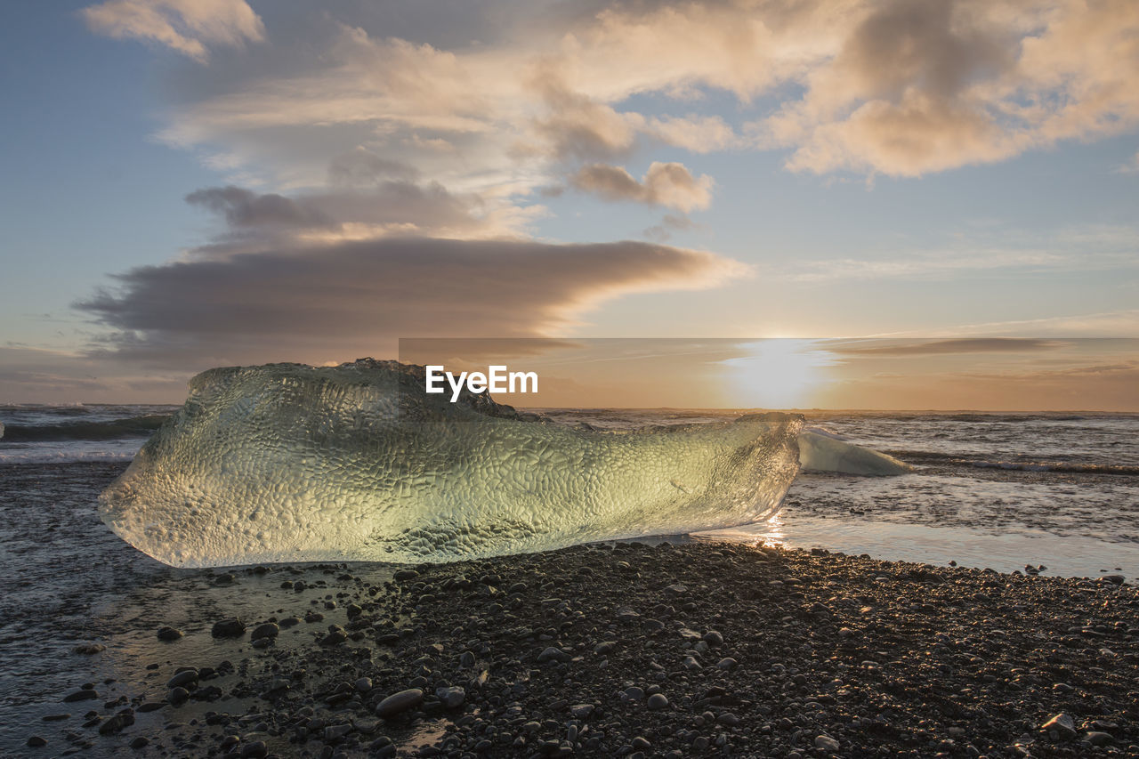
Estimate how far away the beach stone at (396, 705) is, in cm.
290.6
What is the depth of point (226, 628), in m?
3.863
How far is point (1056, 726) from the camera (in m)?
2.748
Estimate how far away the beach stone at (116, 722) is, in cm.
280.1
